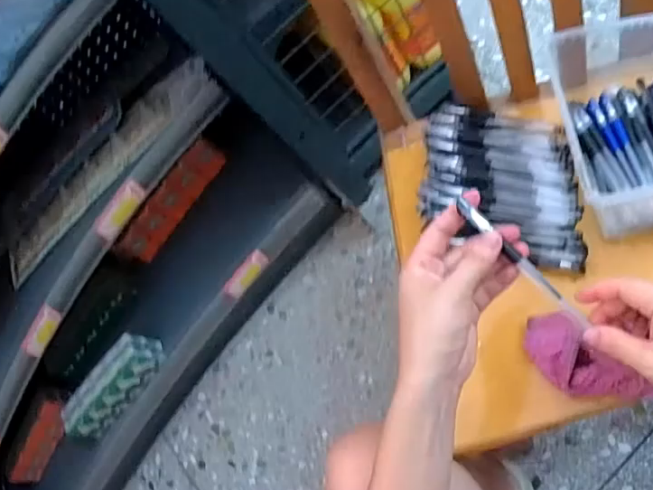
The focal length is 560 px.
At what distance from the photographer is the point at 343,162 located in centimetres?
98.9

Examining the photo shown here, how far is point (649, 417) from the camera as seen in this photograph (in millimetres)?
717

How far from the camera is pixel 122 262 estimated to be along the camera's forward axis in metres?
1.095

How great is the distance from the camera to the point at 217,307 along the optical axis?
1000 millimetres

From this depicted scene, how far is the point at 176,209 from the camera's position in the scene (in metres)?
1.062

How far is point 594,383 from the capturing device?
1.336 feet

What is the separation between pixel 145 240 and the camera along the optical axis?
1.054 m
